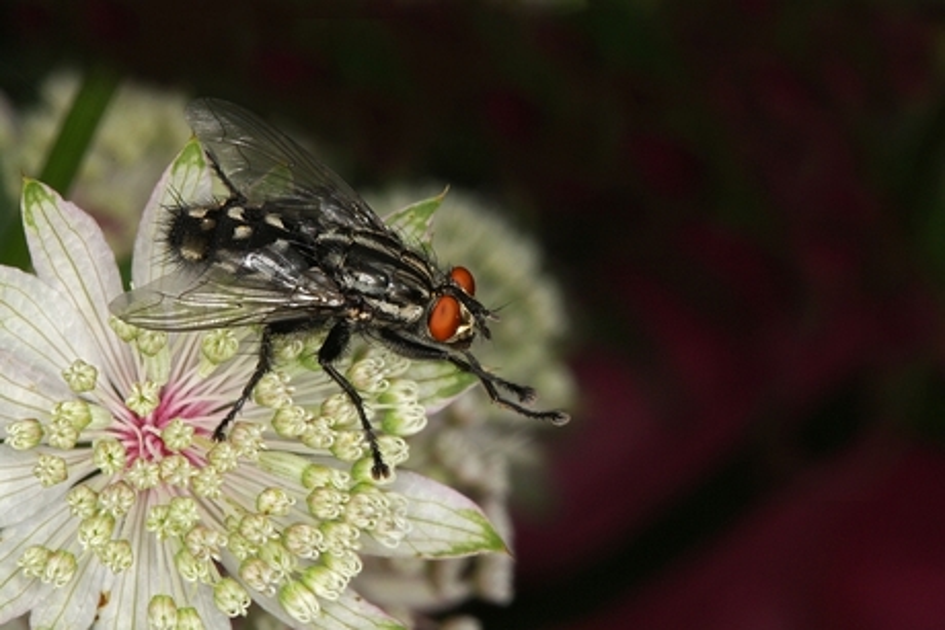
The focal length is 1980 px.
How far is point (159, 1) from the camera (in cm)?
9.5
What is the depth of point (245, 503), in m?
0.07
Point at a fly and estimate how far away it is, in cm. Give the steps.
Position in the image: (305, 267)
Edge pixels: (173, 206), (568, 415)
Size in the image = √((568 - 173)² + (415 - 206)²) = 447 px
True size ≈ 1.6 cm
Depth = focal length · true size / size in the image = 1980 · 1.6 / 447 = 7.1 cm
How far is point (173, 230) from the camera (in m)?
0.07
